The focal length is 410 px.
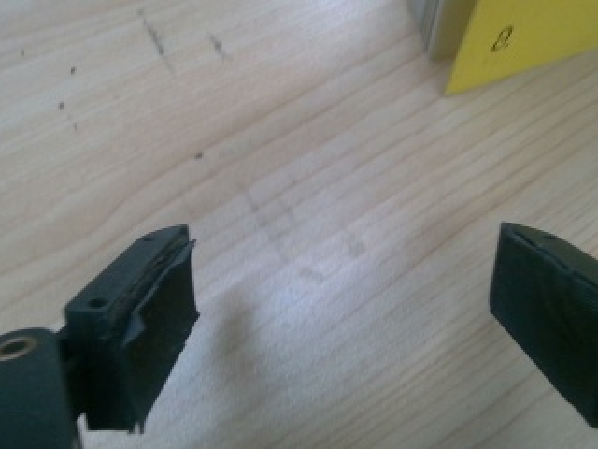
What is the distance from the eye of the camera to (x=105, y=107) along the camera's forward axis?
15.6 cm

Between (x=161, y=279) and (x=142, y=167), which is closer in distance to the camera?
(x=161, y=279)

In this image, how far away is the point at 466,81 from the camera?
5.80 inches

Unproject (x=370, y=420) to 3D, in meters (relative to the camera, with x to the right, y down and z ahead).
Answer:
(0.020, 0.053, 0.110)

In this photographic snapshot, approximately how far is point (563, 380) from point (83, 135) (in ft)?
0.535

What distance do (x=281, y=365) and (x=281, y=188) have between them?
0.188 feet

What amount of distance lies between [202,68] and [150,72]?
0.021 metres

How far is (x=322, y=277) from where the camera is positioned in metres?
0.126

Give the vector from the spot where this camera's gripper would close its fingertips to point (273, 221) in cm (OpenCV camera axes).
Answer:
(-1.9, -0.8, 2.1)

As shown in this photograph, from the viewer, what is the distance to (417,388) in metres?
0.113

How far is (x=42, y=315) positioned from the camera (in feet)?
0.415

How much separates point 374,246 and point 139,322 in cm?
8.0

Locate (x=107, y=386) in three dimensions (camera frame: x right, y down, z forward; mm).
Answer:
(-30, 25, 63)

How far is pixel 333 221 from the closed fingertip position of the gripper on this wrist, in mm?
21

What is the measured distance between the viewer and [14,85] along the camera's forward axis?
0.164 meters

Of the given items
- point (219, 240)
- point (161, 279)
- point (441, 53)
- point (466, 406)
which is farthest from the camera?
point (441, 53)

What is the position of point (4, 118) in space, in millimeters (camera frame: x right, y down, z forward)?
(-114, -41, 157)

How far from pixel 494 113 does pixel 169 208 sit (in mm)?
120

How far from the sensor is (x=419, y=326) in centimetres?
11.9

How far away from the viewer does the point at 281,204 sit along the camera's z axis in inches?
5.37

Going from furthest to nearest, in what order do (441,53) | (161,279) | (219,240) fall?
(441,53) → (219,240) → (161,279)

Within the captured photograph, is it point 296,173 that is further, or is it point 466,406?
point 296,173

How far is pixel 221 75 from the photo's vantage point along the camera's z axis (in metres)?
0.159

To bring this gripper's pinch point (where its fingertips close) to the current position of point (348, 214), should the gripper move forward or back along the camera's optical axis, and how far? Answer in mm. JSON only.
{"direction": "forward", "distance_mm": 20}

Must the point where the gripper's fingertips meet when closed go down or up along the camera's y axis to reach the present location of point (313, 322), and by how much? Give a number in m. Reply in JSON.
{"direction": "down", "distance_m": 0.022}

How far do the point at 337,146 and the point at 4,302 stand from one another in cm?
12.0

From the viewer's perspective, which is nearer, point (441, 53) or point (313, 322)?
point (313, 322)
